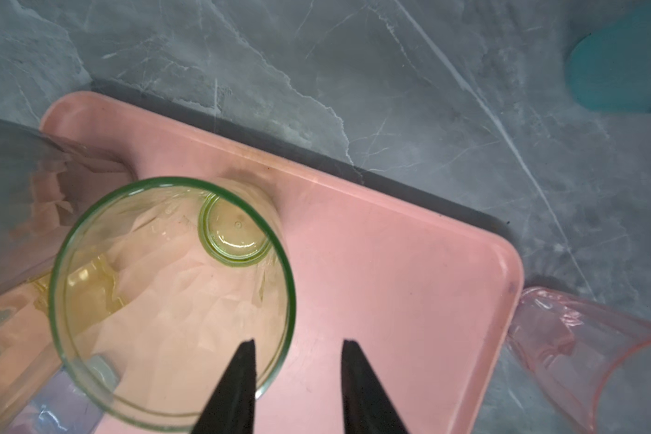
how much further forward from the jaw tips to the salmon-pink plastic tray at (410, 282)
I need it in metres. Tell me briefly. 0.129 m or so.
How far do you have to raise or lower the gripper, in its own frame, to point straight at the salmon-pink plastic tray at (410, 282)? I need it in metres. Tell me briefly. Move 0.091 m down.
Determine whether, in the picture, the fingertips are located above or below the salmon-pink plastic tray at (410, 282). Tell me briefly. In the picture, the fingertips are below the salmon-pink plastic tray at (410, 282).
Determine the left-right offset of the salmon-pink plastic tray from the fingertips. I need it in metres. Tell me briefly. 0.095 m to the right or so.
